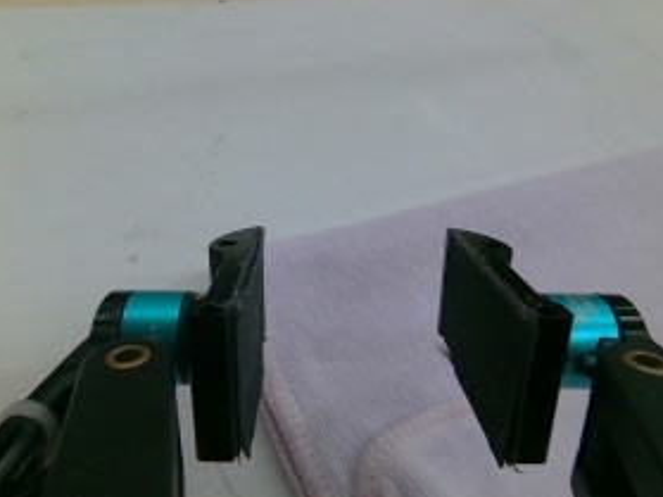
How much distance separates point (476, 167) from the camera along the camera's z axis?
231 mm

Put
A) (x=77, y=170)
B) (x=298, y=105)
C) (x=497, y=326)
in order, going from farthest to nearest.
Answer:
(x=298, y=105), (x=77, y=170), (x=497, y=326)

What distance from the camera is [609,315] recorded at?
80 millimetres

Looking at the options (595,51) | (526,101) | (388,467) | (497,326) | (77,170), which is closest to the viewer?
(497,326)

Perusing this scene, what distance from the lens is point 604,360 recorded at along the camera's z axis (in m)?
0.071

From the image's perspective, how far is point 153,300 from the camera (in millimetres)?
79

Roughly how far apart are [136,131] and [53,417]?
0.477ft

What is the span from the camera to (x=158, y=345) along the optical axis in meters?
0.071

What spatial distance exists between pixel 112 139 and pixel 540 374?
0.539 ft

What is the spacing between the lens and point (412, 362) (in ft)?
0.543

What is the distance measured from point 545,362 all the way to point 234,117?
0.165 metres

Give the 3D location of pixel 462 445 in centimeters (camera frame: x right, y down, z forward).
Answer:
(3.8, 5.8, 15.4)

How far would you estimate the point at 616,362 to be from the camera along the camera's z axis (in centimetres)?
7.0

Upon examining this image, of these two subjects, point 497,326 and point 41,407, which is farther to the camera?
point 497,326

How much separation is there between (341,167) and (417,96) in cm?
7.0

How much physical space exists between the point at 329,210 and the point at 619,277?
12.3 centimetres

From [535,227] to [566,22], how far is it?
198 mm

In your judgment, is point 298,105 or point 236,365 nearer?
point 236,365

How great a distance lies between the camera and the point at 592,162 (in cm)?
25.7

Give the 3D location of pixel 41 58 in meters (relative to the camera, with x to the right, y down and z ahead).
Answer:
(-0.115, -0.075, 0.197)

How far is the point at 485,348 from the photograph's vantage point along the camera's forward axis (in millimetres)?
88

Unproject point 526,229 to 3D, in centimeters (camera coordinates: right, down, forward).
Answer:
(8.0, -0.8, 21.6)

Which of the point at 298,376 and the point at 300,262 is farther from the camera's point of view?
the point at 300,262
